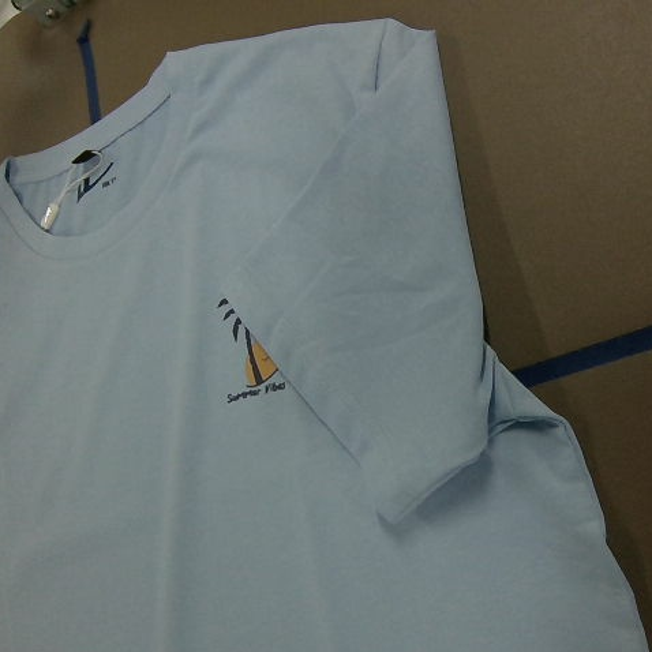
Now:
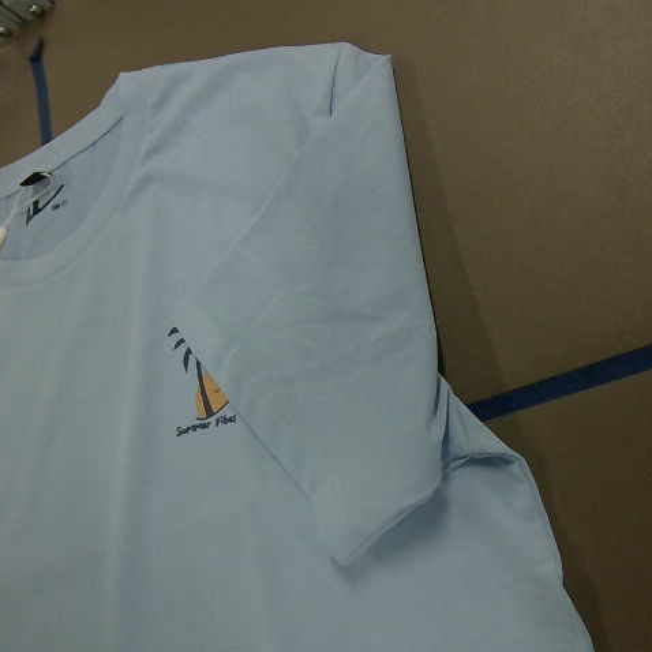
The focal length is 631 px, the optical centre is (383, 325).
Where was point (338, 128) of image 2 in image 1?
[384, 103]
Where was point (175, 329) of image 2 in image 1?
[224, 300]
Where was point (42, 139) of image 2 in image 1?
[91, 118]
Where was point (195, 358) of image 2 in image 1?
[245, 327]
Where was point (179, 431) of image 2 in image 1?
[229, 398]
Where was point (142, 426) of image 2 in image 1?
[194, 393]
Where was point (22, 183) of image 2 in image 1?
[73, 161]
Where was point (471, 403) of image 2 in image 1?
[516, 369]
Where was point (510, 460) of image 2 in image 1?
[555, 423]
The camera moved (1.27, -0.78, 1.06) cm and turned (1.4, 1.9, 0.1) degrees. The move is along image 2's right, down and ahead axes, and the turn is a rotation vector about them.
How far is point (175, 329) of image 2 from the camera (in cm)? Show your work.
Same point in image 1: (224, 300)
Lens distortion: small
With the camera's turn undone = (224, 300) rotated by (-1.4, -1.9, -0.1) degrees = (202, 316)
Disparity in x = 202 − 175 = 27 px
Pixels from centre = 202 − 383 = -181 px
Depth = (focal length × move right − pixels from centre × move ahead) / disparity = (631 × 1.27 − (-181) × 1.06) / 27 = (801.37 − (-191.86)) / 27 = 993.23 / 27 = 36.8 cm
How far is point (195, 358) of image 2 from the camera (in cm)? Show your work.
Same point in image 1: (245, 327)
Lens distortion: small
With the camera's turn undone = (245, 327) rotated by (-1.4, -1.9, -0.1) degrees = (223, 343)
Disparity in x = 223 − 195 = 28 px
Pixels from centre = 223 − 383 = -160 px
Depth = (focal length × move right − pixels from centre × move ahead) / disparity = (631 × 1.27 − (-160) × 1.06) / 28 = (801.37 − (-169.6)) / 28 = 970.97 / 28 = 34.7 cm
